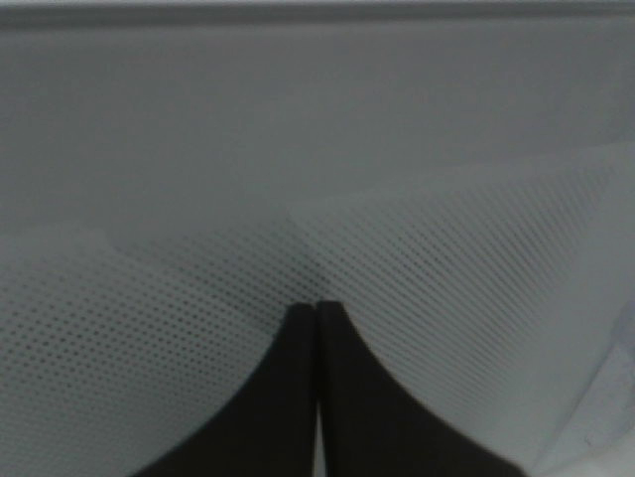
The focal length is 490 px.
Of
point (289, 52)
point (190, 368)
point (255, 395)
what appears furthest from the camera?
point (190, 368)

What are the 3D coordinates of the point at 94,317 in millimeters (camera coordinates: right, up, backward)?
(-50, -23, -112)

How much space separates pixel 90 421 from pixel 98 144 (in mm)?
70

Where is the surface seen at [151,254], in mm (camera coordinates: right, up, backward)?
(-37, -9, -111)

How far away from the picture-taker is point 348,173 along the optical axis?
0.398 feet

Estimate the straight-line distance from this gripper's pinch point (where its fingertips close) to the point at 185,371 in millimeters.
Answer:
35

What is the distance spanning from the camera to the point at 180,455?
0.06 m

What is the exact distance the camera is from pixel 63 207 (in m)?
0.10

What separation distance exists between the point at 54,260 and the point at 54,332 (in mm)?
18

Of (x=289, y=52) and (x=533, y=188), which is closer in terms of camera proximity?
(x=289, y=52)

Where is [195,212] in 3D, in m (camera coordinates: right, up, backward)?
(-0.027, 0.001, -0.111)

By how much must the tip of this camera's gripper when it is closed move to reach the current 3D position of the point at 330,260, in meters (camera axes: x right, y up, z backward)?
(0.004, 0.020, -0.009)

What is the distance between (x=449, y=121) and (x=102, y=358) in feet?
0.34

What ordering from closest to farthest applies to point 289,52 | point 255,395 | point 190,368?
point 255,395 < point 289,52 < point 190,368

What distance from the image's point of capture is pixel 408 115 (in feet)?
0.40

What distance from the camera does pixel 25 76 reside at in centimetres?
9.2

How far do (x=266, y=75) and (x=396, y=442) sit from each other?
2.99 inches

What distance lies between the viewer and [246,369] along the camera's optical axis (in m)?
0.13

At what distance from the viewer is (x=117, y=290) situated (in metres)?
0.11

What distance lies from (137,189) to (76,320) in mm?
33

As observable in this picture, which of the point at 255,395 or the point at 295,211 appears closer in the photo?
the point at 255,395

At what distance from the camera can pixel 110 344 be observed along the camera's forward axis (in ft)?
0.38

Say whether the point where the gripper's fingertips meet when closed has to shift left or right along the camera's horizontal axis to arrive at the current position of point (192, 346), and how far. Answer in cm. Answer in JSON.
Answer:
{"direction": "left", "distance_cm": 3.1}

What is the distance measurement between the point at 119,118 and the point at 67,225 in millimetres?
25

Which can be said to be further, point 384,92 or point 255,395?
point 384,92

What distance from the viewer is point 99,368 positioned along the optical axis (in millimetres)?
117

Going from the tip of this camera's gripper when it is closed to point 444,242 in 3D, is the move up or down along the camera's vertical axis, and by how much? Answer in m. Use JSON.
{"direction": "up", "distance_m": 0.024}
